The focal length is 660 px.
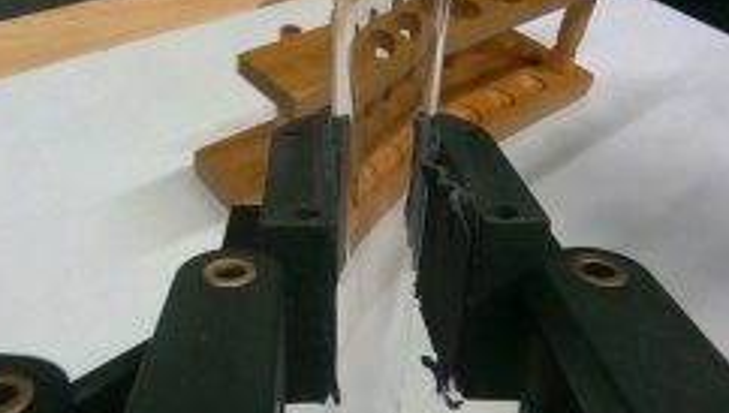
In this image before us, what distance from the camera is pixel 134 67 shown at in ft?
1.203

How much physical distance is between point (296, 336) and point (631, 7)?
0.518 m

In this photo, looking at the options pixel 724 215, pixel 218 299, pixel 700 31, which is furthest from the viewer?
pixel 700 31

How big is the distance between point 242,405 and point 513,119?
0.328 meters

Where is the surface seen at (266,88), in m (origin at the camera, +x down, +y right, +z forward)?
(-0.043, -0.036, 0.233)

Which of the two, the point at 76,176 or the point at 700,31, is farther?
the point at 700,31

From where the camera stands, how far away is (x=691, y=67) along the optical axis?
0.457 meters

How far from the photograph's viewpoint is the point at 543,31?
46.7cm

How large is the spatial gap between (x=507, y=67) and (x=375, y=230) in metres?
0.333

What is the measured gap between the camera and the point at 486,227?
0.239 ft

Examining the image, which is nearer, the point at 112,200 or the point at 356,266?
the point at 356,266

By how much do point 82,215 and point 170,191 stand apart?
0.132 ft

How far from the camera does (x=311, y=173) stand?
8.3cm

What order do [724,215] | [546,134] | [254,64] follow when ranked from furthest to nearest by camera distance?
[546,134]
[724,215]
[254,64]

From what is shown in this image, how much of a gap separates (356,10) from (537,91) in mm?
333

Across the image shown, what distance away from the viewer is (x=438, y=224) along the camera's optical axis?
0.083 meters

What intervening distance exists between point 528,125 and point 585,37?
13.3cm

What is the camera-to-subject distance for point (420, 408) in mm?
244

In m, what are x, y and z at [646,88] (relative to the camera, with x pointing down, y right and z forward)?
(-0.076, 0.180, 0.429)

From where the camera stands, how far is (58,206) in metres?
0.285

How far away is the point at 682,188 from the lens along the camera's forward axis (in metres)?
0.359

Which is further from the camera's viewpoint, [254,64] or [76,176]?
[76,176]

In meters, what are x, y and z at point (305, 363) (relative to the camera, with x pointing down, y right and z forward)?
(0.019, -0.007, 0.083)
